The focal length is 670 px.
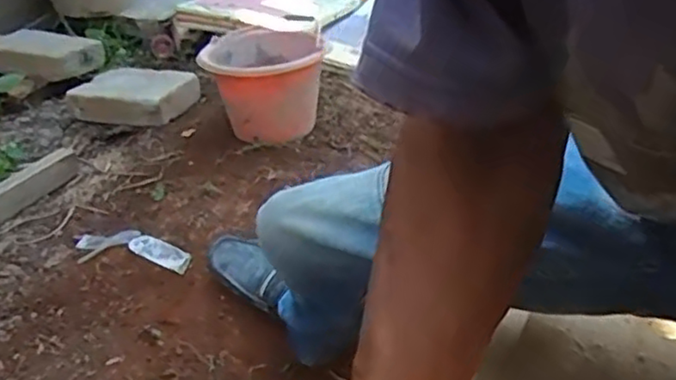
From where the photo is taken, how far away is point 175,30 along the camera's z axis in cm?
214.9

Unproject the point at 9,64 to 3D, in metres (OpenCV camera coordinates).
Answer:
(-0.870, -0.332, 1.771)

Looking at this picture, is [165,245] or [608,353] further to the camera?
[165,245]

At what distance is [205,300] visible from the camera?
1037 mm

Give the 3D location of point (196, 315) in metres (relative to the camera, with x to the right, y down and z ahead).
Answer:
(-0.216, 0.192, 1.019)

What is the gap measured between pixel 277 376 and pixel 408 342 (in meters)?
0.75

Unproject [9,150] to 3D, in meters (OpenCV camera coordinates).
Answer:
(-0.719, -0.088, 1.465)

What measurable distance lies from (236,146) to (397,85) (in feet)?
3.98

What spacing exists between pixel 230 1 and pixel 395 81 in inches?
80.92

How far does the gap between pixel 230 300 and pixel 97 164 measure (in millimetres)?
576

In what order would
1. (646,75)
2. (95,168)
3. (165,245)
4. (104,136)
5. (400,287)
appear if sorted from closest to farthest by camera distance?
(646,75)
(400,287)
(165,245)
(95,168)
(104,136)

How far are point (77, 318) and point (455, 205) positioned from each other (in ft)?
2.83

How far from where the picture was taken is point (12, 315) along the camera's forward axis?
100.2cm

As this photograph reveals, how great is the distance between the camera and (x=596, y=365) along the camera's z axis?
1.794 feet

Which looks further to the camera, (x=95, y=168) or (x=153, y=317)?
(x=95, y=168)

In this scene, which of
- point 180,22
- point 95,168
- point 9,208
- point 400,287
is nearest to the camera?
point 400,287

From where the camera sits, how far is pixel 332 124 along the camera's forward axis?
5.230 ft

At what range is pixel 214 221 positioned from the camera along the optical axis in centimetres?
115.7

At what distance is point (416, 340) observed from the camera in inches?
10.95

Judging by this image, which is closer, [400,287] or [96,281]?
[400,287]

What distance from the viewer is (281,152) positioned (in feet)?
4.66

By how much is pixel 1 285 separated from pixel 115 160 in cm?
45.1

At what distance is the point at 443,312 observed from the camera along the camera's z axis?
28.3cm
